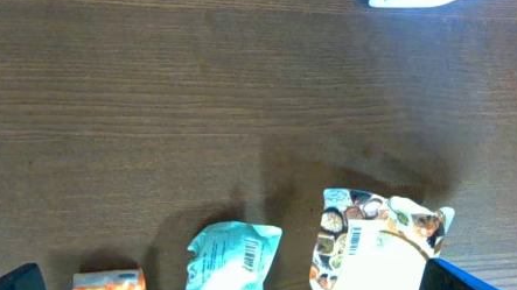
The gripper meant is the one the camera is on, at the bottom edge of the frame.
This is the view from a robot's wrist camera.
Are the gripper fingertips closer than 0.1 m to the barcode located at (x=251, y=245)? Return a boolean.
false

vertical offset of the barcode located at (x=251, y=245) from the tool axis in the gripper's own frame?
0.119 m down

